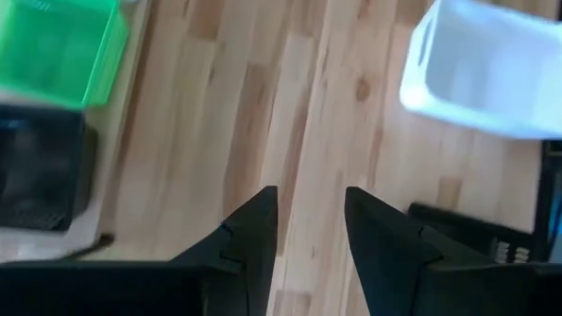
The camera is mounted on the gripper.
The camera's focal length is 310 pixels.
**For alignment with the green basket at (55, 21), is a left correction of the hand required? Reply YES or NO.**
YES

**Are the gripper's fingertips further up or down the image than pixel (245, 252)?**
up

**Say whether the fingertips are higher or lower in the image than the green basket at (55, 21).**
lower

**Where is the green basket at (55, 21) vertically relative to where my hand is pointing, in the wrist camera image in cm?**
up 7.4cm

